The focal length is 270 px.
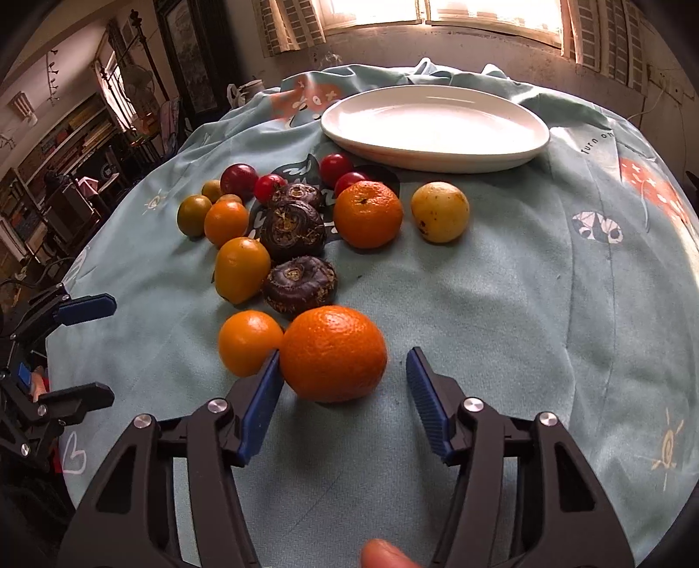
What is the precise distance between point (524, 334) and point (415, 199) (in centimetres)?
10.3

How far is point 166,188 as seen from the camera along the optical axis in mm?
328

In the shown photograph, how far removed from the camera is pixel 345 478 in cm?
9.5

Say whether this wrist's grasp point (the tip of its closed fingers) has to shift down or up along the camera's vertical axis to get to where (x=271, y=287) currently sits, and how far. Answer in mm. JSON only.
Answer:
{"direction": "up", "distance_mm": 35}

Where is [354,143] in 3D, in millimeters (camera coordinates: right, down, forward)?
(7, -117, 201)

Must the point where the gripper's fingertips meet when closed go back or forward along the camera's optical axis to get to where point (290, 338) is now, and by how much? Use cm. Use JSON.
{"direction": "back", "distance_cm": 2.3}

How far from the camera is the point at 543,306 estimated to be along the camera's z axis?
11.8cm

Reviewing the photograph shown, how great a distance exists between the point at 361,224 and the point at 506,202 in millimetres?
116

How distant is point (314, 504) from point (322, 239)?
153 millimetres

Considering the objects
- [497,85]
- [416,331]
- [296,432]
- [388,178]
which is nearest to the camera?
[296,432]

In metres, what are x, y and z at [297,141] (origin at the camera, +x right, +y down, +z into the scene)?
(-0.063, -0.186, 0.311)

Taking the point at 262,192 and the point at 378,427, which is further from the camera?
the point at 262,192

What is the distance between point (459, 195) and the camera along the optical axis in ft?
0.479

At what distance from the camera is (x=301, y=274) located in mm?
151

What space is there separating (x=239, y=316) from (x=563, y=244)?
0.681 feet

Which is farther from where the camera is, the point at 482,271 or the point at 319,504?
the point at 482,271

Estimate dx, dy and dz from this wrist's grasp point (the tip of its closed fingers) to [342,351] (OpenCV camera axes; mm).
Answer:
(-3, -12, -33)

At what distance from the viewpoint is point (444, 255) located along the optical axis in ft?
0.514

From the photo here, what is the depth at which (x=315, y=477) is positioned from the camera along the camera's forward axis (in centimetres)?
9.7

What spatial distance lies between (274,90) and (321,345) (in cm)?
62.2

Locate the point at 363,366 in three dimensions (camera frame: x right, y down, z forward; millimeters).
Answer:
(6, 30, 96)

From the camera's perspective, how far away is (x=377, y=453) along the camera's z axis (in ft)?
0.327

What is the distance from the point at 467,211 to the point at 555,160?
0.532ft

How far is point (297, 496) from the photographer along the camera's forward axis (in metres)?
0.092

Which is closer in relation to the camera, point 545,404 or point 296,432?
point 545,404

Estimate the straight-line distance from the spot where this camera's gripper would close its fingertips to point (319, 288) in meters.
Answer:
0.040

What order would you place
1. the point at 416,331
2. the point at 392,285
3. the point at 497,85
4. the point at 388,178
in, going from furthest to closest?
1. the point at 497,85
2. the point at 388,178
3. the point at 392,285
4. the point at 416,331
